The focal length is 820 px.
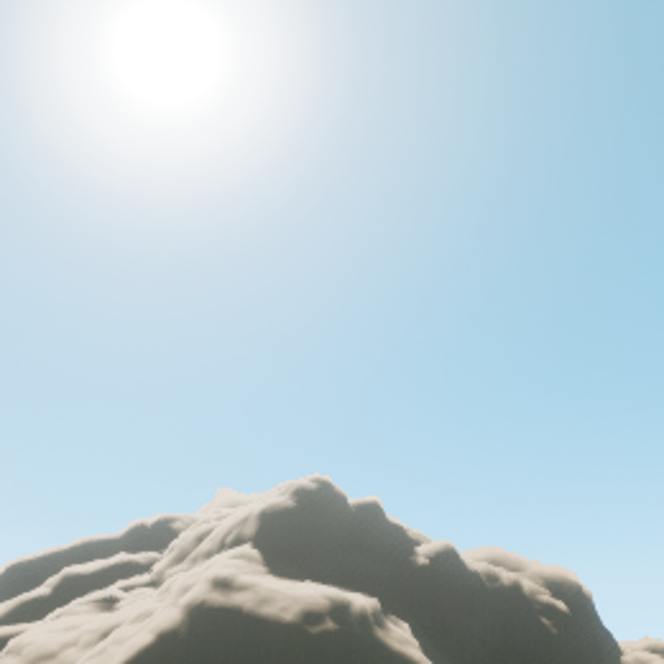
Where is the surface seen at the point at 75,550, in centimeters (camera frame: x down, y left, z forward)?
(1828, 1927, 6718)

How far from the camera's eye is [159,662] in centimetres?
3845

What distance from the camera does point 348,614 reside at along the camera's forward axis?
1643 inches

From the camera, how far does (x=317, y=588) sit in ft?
143

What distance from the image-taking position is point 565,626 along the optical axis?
58.0 metres

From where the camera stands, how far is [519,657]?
178ft

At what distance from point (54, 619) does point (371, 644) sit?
20.1 metres

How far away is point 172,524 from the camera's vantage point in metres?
64.7

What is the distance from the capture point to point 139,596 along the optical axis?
51.6 meters

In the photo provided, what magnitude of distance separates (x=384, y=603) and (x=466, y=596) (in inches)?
393

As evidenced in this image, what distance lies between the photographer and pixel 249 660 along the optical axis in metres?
38.7

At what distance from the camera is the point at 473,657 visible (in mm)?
54653

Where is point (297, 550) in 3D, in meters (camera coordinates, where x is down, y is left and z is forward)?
(14.77, 1.90, 52.05)

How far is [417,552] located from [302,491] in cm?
1018

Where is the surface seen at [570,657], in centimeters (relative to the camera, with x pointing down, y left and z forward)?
(2439, -1721, 5463)

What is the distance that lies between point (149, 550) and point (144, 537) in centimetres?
195
